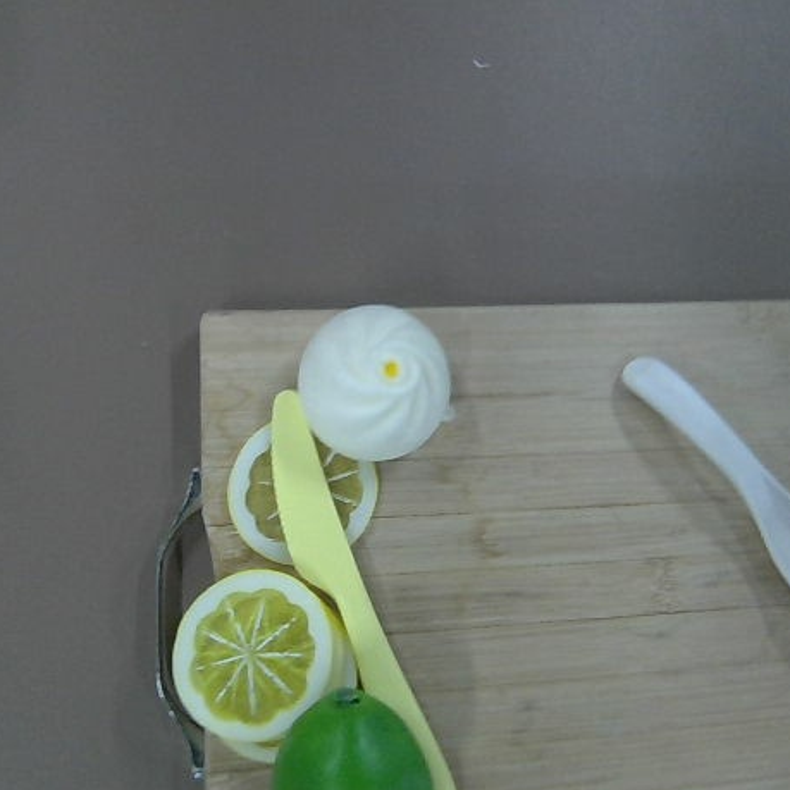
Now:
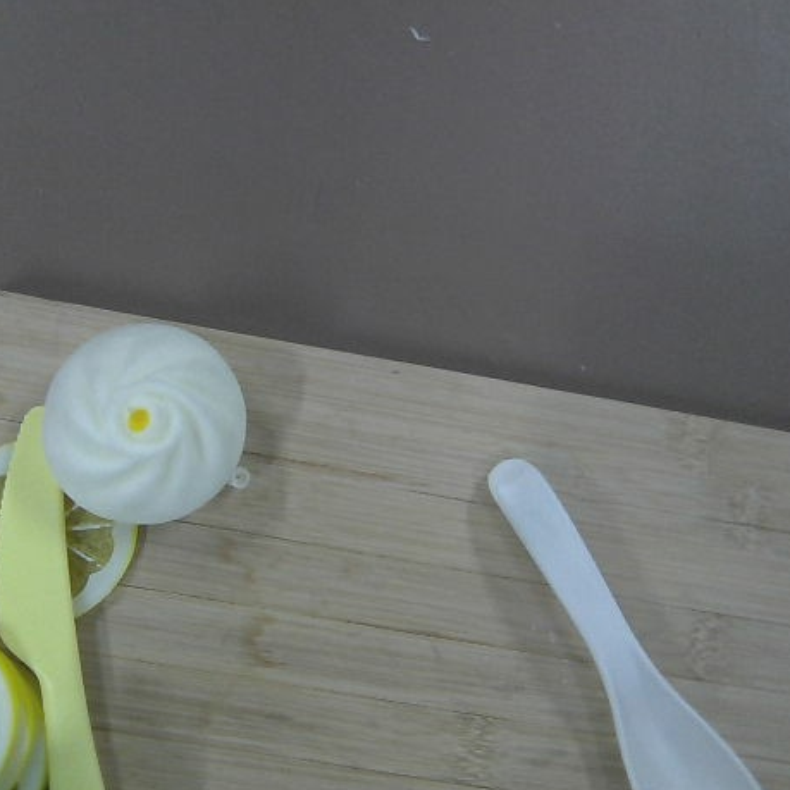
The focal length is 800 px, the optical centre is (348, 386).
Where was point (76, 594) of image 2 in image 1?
[344, 530]
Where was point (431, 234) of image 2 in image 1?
[524, 209]
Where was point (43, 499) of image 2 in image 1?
[306, 462]
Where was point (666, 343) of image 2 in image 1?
[714, 256]
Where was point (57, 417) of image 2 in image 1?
[324, 383]
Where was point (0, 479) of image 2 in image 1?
[266, 454]
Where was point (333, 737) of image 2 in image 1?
[558, 599]
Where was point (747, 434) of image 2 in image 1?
out of view
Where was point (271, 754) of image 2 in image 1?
[516, 623]
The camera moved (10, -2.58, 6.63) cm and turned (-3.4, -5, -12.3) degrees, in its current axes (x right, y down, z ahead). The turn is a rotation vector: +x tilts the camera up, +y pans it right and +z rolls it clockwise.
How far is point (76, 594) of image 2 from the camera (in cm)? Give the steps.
Match in image 1: (344, 530)
Lens distortion: small
Without the rotation = (344, 530) rotated by (3.4, 5, 12.3) degrees = (388, 485)
Shift in x = 388 - 76 = 312 px
Pixels from centre = 388 - 348 = 40 px
Depth = (focal length × move right - pixels from centre × move ahead) / shift = (800 × 10 - 40 × 6.63) / 312 = (8000 - 265.2) / 312 = 7734.8 / 312 = 24.8 cm
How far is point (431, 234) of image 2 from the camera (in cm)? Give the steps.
Match in image 1: (524, 209)
Lens distortion: small
Without the rotation = (524, 209) rotated by (3.4, 5, 12.3) degrees = (642, 205)
Shift in x = 642 - 431 = 211 px
Pixels from centre = 642 - 348 = 294 px
Depth = (focal length × move right - pixels from centre × move ahead) / shift = (800 × 10 - 294 × 6.63) / 211 = (8000 - 1949.22) / 211 = 6050.78 / 211 = 28.7 cm
